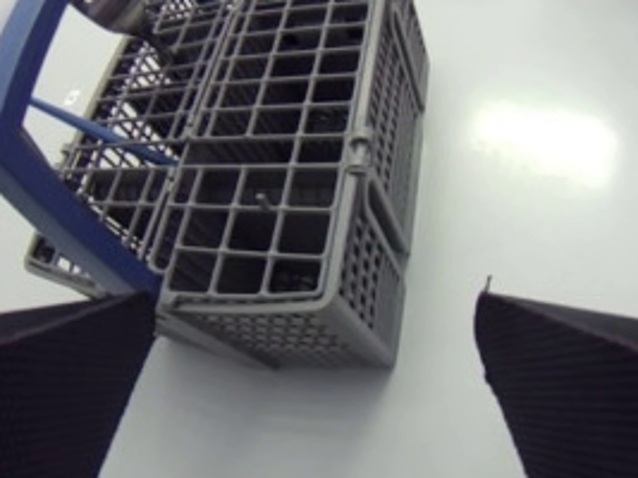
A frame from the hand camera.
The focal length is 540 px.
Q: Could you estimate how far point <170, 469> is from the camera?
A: It's 0.286 meters away.
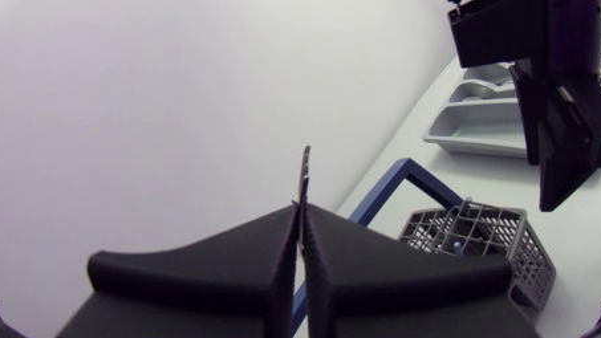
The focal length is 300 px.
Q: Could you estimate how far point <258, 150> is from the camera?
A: It's 0.758 meters away.
